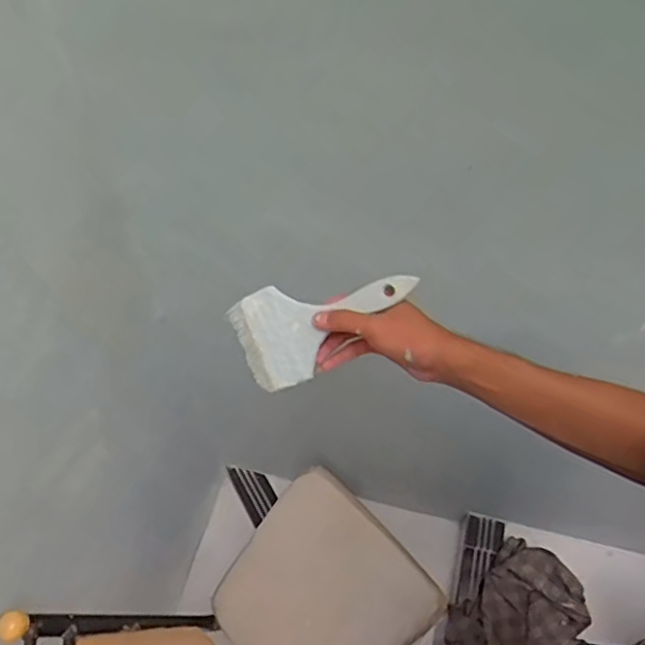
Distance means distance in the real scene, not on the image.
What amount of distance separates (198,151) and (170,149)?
4.0 centimetres

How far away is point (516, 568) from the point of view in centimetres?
154.4

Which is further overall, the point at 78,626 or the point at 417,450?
the point at 417,450

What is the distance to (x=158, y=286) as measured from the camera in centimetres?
107.5

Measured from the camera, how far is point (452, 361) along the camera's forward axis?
0.561 meters

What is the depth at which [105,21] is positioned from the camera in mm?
652

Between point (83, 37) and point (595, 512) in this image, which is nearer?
point (83, 37)

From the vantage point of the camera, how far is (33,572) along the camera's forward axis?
90.4 cm

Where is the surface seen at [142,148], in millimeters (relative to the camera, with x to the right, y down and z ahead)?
(-242, -235, 818)

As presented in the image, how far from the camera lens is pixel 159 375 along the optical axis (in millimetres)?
1269

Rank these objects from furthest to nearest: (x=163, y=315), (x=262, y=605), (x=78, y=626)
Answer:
1. (x=262, y=605)
2. (x=163, y=315)
3. (x=78, y=626)

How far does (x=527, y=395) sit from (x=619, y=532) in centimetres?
127.9

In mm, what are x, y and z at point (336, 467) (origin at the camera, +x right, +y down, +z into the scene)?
(40, 411, 1721)

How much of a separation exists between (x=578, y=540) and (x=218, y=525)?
99.8 cm

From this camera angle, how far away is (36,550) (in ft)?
2.877

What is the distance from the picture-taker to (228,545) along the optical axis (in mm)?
1757

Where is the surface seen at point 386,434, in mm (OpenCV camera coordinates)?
(167, 294, 1593)

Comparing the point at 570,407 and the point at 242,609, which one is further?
the point at 242,609

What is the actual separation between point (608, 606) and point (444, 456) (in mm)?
548

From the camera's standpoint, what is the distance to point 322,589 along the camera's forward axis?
4.051 ft

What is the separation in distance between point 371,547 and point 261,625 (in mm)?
283

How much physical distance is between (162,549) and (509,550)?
0.921 m

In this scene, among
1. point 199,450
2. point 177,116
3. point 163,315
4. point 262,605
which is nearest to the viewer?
point 177,116
